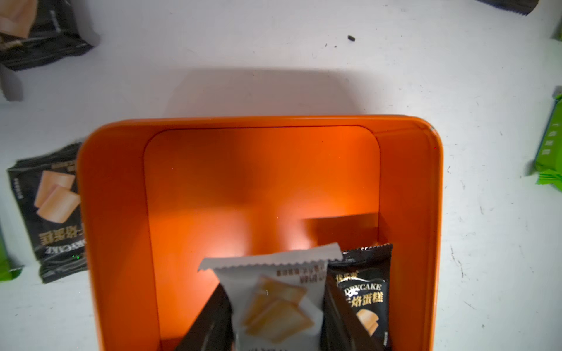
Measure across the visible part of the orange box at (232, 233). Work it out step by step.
True size ≈ 18.6 cm
Edges: (85, 233), (440, 233)
Apparent size = 440 - 85 = 355 px
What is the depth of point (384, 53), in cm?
15.6
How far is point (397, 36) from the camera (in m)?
0.156
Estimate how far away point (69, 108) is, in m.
0.137
